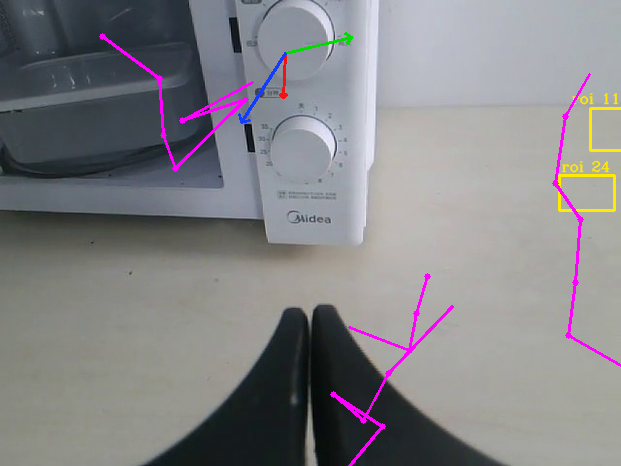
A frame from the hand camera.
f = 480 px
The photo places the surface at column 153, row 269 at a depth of 41 centimetres.
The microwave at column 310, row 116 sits 33 centimetres from the camera.
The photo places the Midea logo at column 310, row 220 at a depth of 38 centimetres.
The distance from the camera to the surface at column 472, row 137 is 58 centimetres.
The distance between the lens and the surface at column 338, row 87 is 31 centimetres.
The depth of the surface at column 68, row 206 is 44 centimetres.
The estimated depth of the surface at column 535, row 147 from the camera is 55 centimetres.
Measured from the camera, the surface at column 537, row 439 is 27 centimetres away.
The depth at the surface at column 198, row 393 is 31 centimetres.
